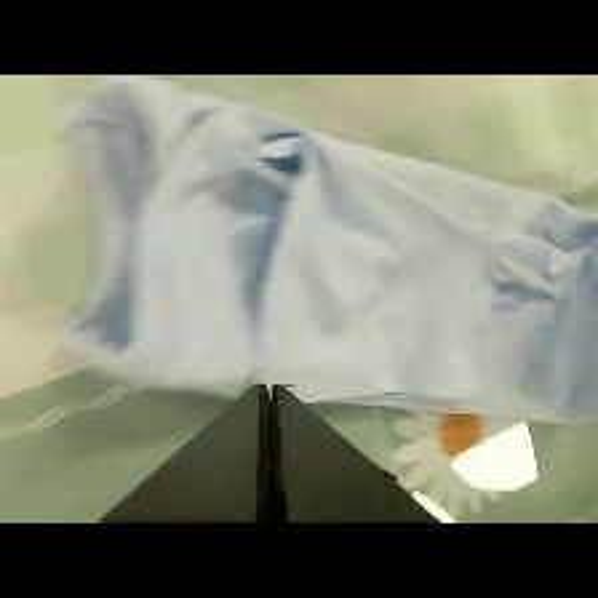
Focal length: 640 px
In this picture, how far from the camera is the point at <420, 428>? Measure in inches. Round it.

About 18 in.

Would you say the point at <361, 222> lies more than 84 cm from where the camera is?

No.

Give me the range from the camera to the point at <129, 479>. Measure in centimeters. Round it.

About 37 cm.

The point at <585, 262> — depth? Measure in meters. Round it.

About 0.51 m.

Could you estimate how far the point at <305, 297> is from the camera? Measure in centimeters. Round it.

About 41 cm.

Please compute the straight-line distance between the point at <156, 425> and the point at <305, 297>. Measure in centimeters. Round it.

About 12 cm.

